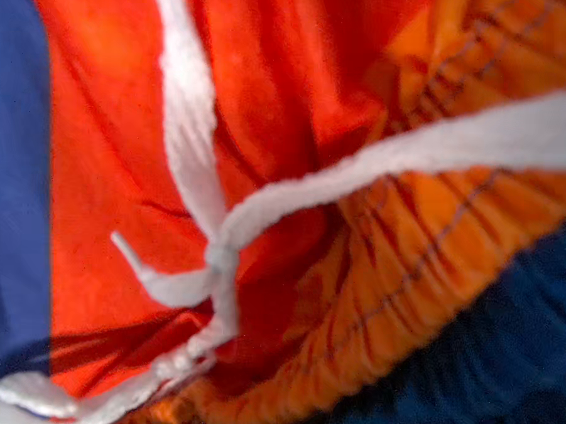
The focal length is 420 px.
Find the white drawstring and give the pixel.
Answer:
[197,74]

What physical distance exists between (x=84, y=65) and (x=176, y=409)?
0.248ft

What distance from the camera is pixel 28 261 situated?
11.2cm

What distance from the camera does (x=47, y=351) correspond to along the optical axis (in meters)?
0.121

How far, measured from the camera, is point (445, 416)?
0.240 ft

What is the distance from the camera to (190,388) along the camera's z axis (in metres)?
0.107

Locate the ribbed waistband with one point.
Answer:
(549,27)

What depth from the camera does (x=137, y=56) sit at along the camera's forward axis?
0.085 metres

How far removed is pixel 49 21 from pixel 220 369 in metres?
0.082

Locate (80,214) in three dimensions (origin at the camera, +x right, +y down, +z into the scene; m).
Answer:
(-0.049, 0.001, 0.107)

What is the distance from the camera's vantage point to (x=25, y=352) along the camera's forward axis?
121mm

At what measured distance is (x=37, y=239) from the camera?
110mm

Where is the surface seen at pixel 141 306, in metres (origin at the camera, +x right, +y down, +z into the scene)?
(-0.037, 0.024, 0.117)

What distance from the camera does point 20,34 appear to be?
0.090 metres
